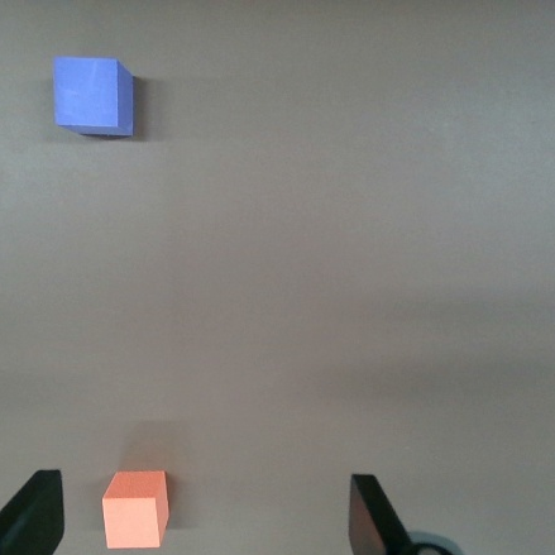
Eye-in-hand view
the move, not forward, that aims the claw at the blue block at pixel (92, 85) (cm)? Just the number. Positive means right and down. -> (-12.6, -22.9)
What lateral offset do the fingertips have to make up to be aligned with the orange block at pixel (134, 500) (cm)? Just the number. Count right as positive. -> -10.7
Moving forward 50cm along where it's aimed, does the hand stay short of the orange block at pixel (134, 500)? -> no
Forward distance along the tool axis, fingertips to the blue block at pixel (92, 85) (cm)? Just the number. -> 31.7
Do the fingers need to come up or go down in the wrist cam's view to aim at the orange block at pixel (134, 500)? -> down
